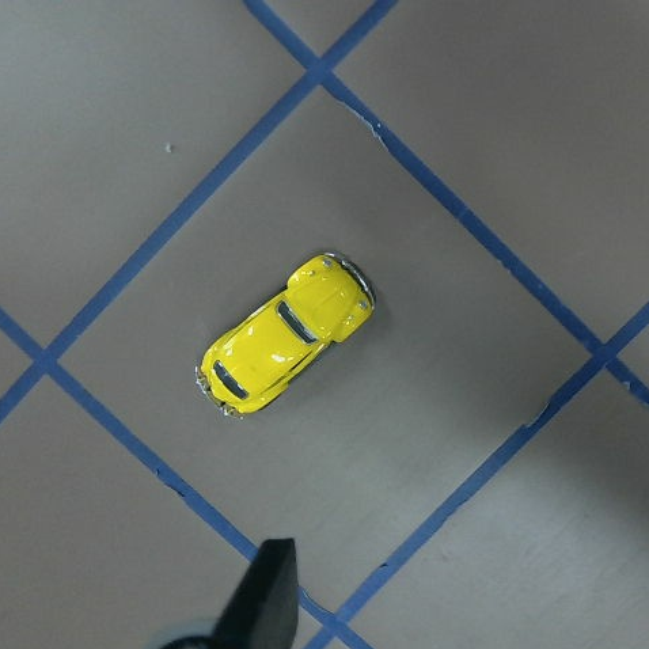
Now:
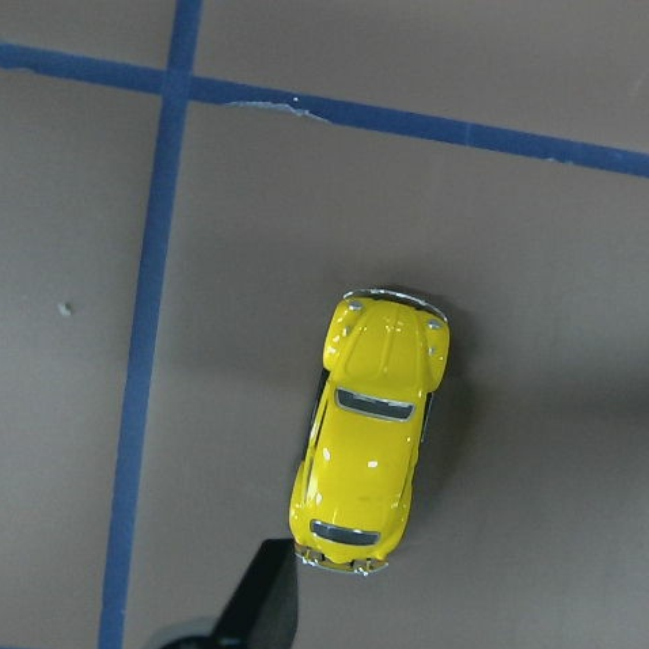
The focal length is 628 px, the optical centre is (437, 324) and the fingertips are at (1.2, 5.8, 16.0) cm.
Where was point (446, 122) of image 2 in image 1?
[454, 198]
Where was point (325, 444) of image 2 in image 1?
[253, 325]
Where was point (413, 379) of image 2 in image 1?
[328, 325]
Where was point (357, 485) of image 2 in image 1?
[255, 360]
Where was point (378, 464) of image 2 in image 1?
[276, 357]
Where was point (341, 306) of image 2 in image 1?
[319, 257]
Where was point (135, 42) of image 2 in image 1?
[312, 31]
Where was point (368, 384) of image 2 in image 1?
[301, 310]
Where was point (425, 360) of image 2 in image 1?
[342, 320]
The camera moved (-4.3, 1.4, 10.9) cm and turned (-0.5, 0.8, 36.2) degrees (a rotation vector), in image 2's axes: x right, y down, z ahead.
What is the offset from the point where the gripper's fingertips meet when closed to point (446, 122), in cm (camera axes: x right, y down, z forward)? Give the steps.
Same point in image 1: (454, 198)
Lens distortion: small
Without the rotation = (454, 198) rotated by (0.5, -0.8, -36.2) degrees = (366, 210)
Parallax in y = 210 - 122 = 88 px
Pixels from centre = 210 - 324 = -114 px
Depth = (focal length * move down - pixels from centre * move ahead) / parallax = (628 * 1.4 - (-114) * 10.9) / 88 = (879.2 - (-1242.6)) / 88 = 2121.8 / 88 = 24.1 cm
Right of the camera = (x - centre x) * depth / focal length = (446 - 437) * 24.1 / 628 = 0.3 cm
Down from the camera = (y - centre y) * depth / focal length = (122 - 324) * 24.1 / 628 = -7.8 cm
From the fingertips = (right, down, depth) - fingertips = (0.3, -7.8, 24.1) - (1.2, 5.8, 16.0) = (-0.9, -13.6, 8.1) cm
If I closed now, would that point be between the fingertips? no
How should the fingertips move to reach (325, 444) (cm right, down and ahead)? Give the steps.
Same point in image 1: (253, 325)
Lens distortion: small
Without the rotation = (253, 325) rotated by (0.5, -0.8, -36.2) degrees = (279, 431)
Parallax in x = 279 - 325 = -46 px
Pixels from centre = 279 - 437 = -158 px
Depth = (focal length * move right - pixels from centre * move ahead) / parallax = (628 * (-4.3) - (-158) * 10.9) / (-46) = (-2700.4 - (-1722.2)) / (-46) = -978.2 / (-46) = 21.3 cm
Right of the camera = (x - centre x) * depth / focal length = (325 - 437) * 21.3 / 628 = -3.8 cm
Down from the camera = (y - centre y) * depth / focal length = (444 - 324) * 21.3 / 628 = 4.1 cm
From the fingertips = (right, down, depth) - fingertips = (-3.8, 4.1, 21.3) - (1.2, 5.8, 16.0) = (-5.0, -1.7, 5.3) cm
If I closed now, would that point be between the fingertips? no
